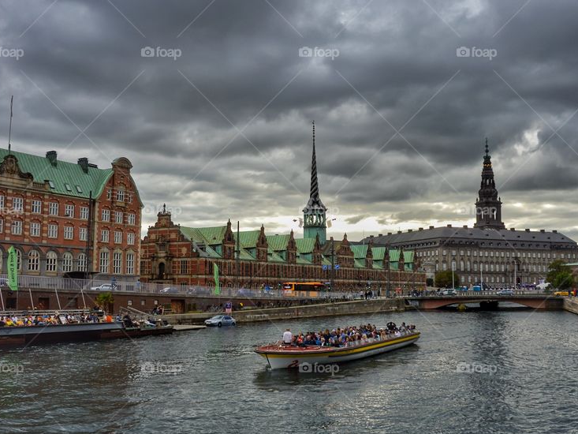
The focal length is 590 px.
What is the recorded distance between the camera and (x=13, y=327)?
58836 millimetres

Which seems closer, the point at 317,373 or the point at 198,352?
the point at 317,373

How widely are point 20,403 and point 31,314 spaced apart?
3590cm

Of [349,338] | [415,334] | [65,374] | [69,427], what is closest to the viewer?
[69,427]

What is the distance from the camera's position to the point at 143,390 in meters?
38.4

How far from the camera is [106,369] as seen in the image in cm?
4587

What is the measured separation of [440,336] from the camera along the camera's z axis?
78089mm

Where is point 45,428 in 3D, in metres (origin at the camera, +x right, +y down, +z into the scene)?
(-12.01, 10.45, 29.39)

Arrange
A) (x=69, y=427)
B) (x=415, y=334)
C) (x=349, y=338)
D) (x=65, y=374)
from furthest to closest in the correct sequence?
(x=415, y=334) → (x=349, y=338) → (x=65, y=374) → (x=69, y=427)

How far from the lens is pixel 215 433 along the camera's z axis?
2935 cm

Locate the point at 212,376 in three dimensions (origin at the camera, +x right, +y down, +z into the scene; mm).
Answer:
(-5699, 11874, 44250)

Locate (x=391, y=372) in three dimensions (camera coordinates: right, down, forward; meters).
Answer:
(8.32, 12.63, 47.67)

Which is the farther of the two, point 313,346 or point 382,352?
point 382,352

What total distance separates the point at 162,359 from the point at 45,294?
3187cm

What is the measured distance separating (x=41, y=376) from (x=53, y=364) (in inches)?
218

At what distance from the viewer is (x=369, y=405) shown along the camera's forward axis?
35802 millimetres

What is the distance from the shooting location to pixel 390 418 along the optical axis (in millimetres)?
32413

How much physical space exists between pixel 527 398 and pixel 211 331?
47397mm

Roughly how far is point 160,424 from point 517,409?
20673 mm

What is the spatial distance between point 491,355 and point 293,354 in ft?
75.5

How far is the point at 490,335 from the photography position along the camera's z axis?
7824 cm

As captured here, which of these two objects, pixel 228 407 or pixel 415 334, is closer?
pixel 228 407

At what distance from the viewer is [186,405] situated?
34.7 meters
